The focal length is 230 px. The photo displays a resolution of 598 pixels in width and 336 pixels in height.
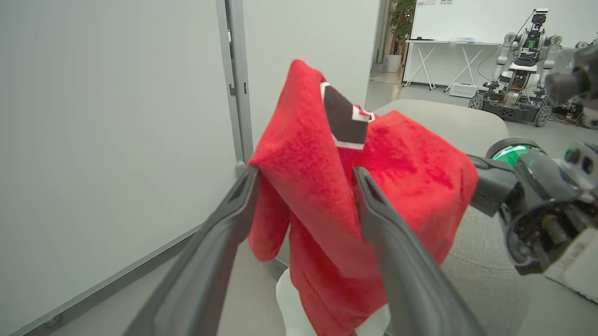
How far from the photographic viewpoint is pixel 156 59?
0.51m

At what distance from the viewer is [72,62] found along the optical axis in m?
0.40

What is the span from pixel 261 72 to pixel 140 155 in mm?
444

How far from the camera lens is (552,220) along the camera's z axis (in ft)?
0.34

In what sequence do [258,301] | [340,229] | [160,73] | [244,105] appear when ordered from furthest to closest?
[244,105] > [258,301] > [160,73] > [340,229]

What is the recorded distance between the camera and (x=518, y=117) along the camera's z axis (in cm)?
218.3

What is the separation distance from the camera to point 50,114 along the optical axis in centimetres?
39.3

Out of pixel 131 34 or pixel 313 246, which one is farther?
pixel 131 34

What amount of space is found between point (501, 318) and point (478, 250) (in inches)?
4.02

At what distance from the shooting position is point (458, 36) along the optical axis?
329.7cm

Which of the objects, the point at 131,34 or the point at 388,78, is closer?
the point at 131,34

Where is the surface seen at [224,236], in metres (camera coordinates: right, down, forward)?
(-0.024, 0.025, 0.072)

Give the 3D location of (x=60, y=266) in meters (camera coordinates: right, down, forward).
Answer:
(-0.527, 0.234, 0.464)

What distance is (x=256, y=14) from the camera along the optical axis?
0.69 m

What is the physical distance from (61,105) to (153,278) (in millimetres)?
501

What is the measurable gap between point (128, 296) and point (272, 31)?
0.89 metres

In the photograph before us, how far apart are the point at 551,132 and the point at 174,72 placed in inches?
118.12

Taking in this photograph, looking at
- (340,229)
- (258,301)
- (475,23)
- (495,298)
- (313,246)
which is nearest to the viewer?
(340,229)

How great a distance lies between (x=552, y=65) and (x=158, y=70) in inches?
116.26

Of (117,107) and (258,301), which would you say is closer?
(117,107)

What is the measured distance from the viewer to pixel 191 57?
57.4 centimetres

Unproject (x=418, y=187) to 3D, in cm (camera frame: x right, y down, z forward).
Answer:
(6.3, 1.5, 12.1)

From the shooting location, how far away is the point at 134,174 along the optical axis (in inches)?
21.35
